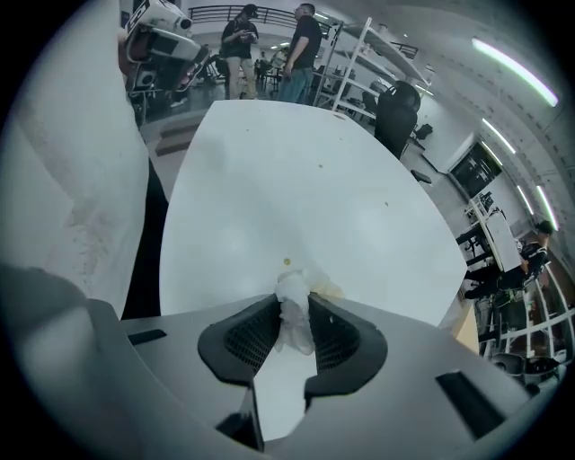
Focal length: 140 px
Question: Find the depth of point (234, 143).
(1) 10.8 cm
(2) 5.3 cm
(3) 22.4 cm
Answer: 3

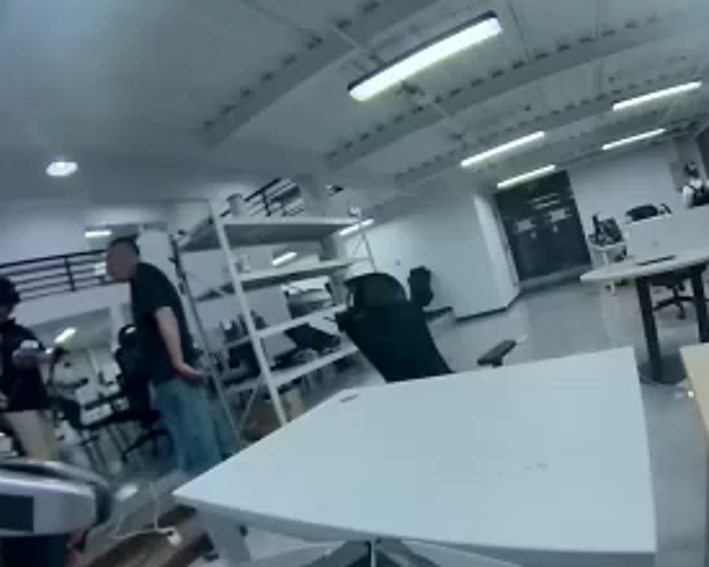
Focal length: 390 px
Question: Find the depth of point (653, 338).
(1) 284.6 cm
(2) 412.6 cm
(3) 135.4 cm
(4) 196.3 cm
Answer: 4

